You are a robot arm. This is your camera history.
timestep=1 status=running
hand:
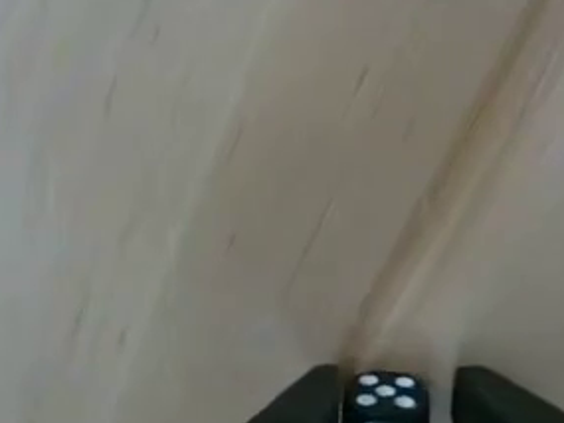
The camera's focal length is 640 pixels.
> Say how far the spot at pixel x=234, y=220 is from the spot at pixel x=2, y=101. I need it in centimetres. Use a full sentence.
distance from the spot at pixel x=234, y=220 to the spot at pixel x=2, y=101 is roughly 4.0cm
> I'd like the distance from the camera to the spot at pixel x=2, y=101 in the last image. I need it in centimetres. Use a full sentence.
Along the camera's viewing axis, the spot at pixel x=2, y=101 in the last image is 10.5cm out.
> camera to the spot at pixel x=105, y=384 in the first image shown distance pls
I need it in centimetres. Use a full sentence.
The camera is separated from the spot at pixel x=105, y=384 in the first image shown by 11.6cm.
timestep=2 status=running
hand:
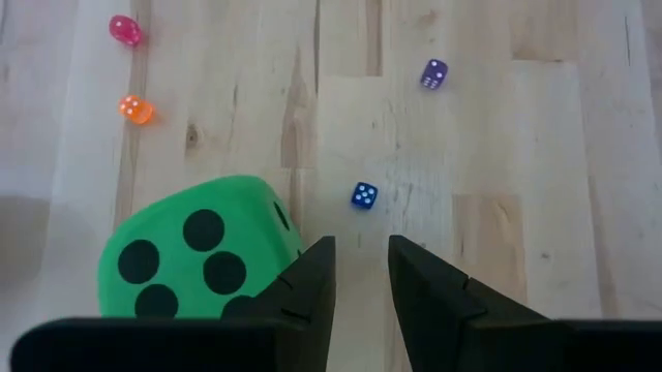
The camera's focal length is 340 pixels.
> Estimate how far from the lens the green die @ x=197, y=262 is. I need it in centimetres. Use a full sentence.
Relative to the camera, the green die @ x=197, y=262 sits at a depth of 13.2cm.
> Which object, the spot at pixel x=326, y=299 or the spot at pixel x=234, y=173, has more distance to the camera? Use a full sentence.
Between the spot at pixel x=326, y=299 and the spot at pixel x=234, y=173, the object deeper in the scene is the spot at pixel x=234, y=173.
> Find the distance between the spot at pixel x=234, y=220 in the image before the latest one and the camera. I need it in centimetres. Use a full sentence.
Measured from the camera, the spot at pixel x=234, y=220 in the image before the latest one is 10.3cm away.
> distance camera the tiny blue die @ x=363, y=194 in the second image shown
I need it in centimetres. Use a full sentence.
The distance from the camera to the tiny blue die @ x=363, y=194 in the second image shown is 20.6cm.
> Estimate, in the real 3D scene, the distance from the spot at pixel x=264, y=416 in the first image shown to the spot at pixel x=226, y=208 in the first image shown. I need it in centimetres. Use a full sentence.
The distance separating the spot at pixel x=264, y=416 in the first image shown and the spot at pixel x=226, y=208 in the first image shown is roughly 3.5cm.
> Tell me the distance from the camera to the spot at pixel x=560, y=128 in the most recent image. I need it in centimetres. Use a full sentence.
The spot at pixel x=560, y=128 in the most recent image appears at a camera distance of 21.8cm.
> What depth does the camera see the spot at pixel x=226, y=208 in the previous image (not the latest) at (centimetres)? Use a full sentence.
The distance from the camera to the spot at pixel x=226, y=208 in the previous image (not the latest) is 10.3cm.
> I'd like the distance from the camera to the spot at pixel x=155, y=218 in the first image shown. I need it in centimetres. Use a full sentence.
The distance from the camera to the spot at pixel x=155, y=218 in the first image shown is 10.5cm.
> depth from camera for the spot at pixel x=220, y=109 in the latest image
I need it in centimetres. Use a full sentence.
The distance from the camera to the spot at pixel x=220, y=109 in the latest image comes out to 22.7cm.
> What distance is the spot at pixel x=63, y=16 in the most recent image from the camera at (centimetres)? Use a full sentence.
Judging by eye, the spot at pixel x=63, y=16 in the most recent image is 24.1cm from the camera.
